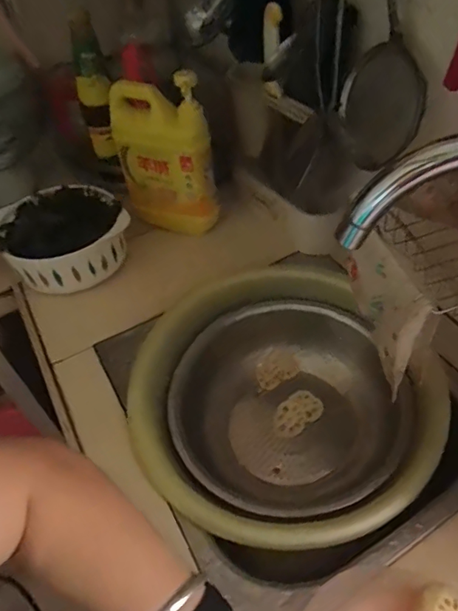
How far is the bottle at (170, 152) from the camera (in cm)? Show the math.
Edges: (174, 73), (202, 234)
Actual span: about 24.5 cm
Span in pixels = sqrt((202 - 174)^2 + (234 - 73)^2) = 163 px
Focal length: about 480 px
Distance = focal length * actual span / span in pixels = 480 * 24.5 / 163 = 72.1 cm
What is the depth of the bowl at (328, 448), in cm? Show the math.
Edges: (167, 411), (416, 411)
Actual span: about 32.8 cm
Span in pixels = 416 - 167 = 249 px
Distance = focal length * actual span / span in pixels = 480 * 32.8 / 249 = 63.2 cm
